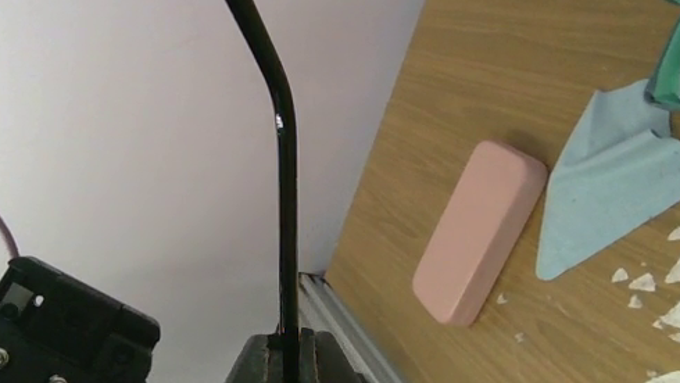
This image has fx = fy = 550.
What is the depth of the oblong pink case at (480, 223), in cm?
48.2
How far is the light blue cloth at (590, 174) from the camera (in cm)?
41.6
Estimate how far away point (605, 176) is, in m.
0.389
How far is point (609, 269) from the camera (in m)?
0.381
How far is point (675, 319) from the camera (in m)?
0.334
